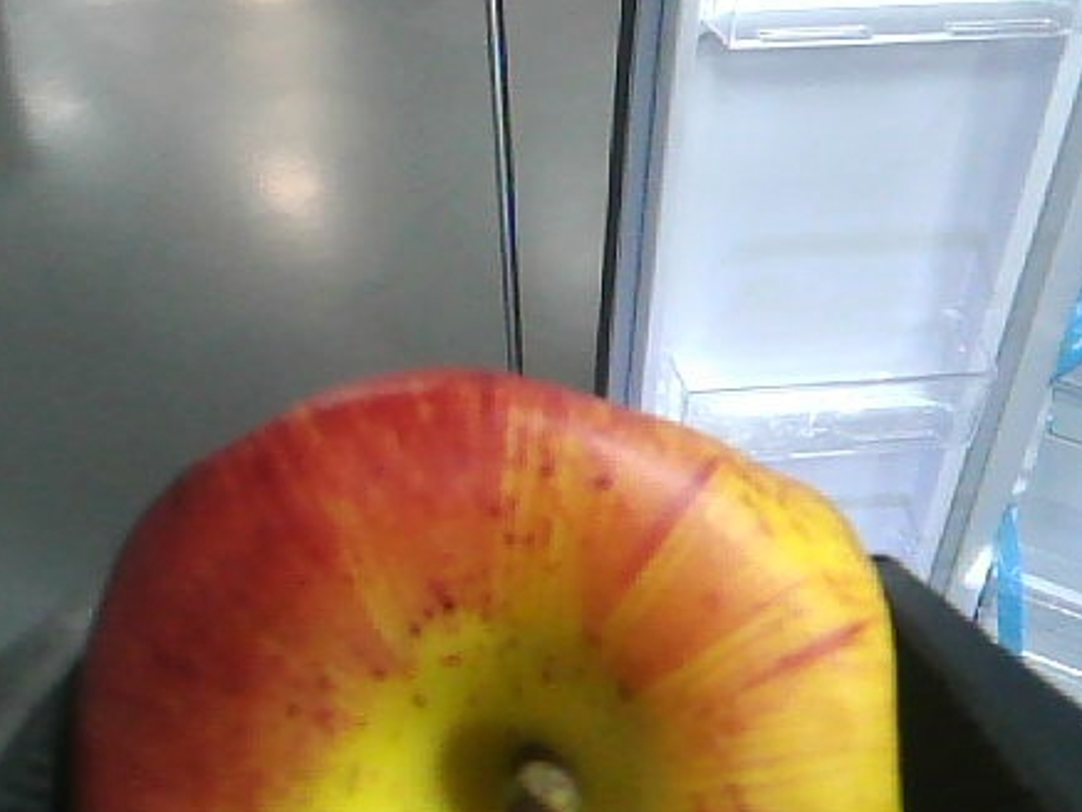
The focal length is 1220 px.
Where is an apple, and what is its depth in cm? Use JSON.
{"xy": [486, 679], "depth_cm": 8.8}
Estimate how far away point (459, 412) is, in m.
0.093
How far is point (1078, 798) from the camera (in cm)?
7.6
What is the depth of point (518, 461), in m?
0.090
